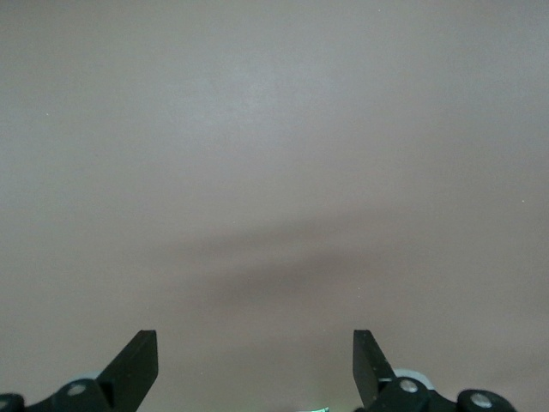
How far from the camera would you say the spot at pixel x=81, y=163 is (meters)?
0.560 m
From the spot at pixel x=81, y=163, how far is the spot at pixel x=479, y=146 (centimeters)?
68.8 cm
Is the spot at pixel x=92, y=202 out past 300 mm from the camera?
yes
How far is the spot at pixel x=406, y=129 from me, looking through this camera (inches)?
22.4 in
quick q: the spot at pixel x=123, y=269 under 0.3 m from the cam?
no
